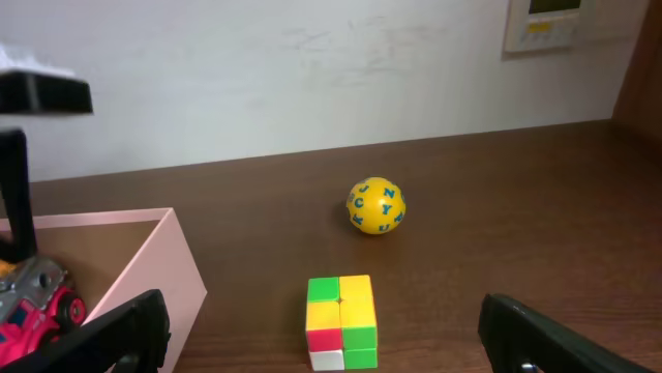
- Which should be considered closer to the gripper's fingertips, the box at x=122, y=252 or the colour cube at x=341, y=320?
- The colour cube.
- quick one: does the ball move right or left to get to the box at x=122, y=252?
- Left.
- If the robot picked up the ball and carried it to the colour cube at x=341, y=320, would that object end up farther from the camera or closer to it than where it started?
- Closer.
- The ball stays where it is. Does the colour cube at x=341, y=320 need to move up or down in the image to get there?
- Up.
